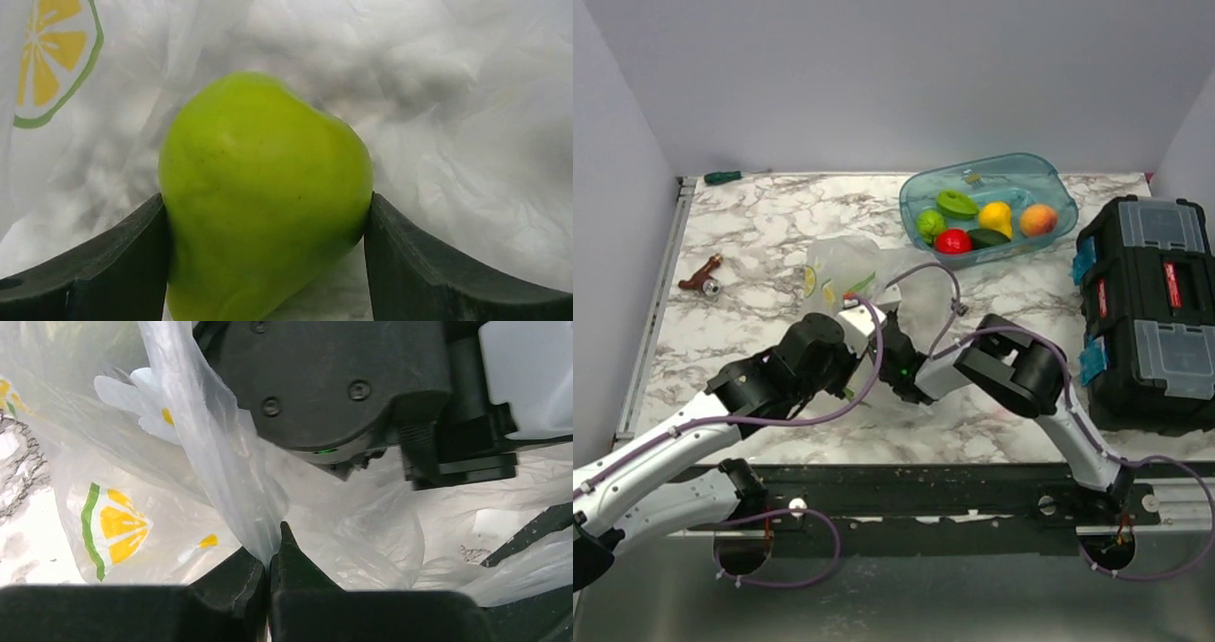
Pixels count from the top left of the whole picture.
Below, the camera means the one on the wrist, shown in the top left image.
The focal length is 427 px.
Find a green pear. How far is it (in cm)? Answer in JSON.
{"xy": [253, 164], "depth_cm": 11.9}
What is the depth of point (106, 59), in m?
0.268
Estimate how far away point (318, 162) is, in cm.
12.4
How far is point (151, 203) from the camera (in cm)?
13.2
